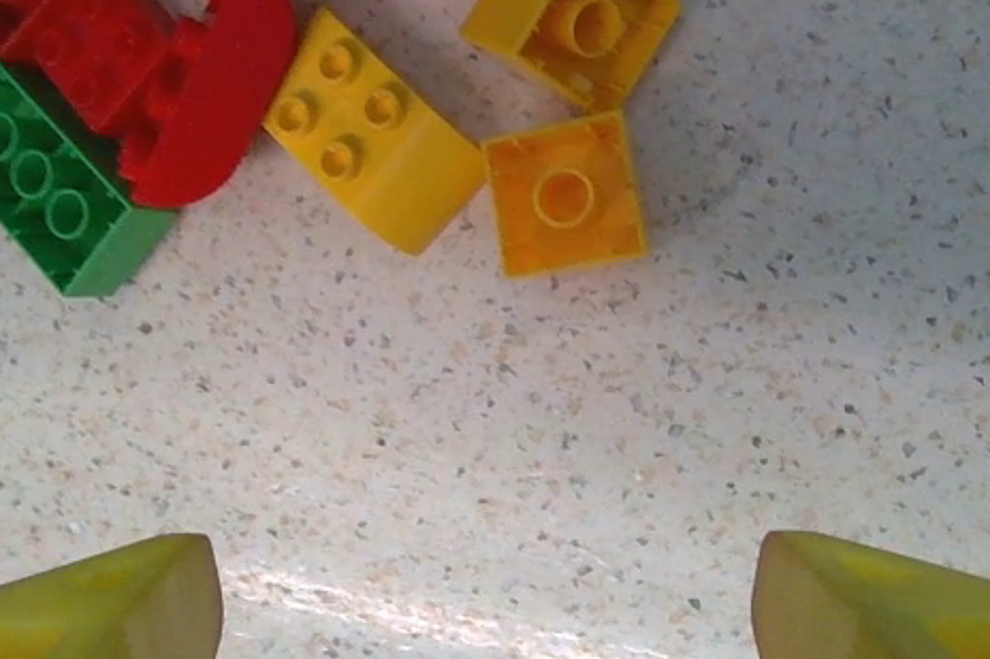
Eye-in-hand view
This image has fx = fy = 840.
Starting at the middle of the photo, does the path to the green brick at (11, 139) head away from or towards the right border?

Away from.

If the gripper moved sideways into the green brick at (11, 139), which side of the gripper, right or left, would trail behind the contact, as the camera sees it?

Right.

